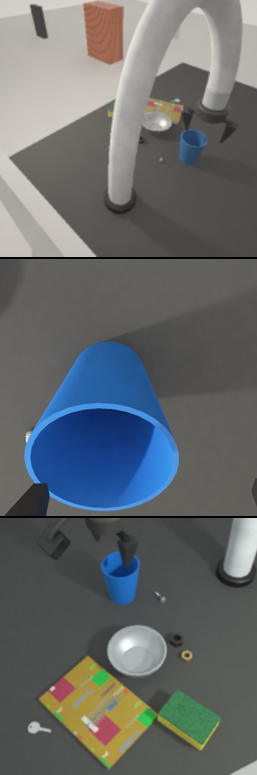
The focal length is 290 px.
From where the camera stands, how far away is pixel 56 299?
0.197 meters

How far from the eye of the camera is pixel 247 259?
0.186m

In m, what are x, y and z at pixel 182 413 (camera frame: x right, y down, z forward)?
(0.048, 0.023, 0.254)

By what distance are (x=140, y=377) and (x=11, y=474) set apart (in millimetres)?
197

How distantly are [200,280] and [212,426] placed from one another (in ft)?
0.433

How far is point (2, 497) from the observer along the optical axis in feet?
1.022

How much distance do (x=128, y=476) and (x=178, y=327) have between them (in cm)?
11.1

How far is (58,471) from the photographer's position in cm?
17.3

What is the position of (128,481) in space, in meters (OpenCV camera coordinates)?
(0.000, 0.059, 0.182)

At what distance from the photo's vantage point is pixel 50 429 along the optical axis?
17.5 centimetres

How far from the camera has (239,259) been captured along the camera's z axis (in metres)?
0.185

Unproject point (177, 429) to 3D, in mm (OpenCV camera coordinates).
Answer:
(45, 39, 264)

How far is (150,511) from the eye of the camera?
33.2 cm

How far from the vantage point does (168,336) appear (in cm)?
21.4

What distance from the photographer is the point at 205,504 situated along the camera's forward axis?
12.83 inches

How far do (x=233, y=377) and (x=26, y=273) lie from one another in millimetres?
173
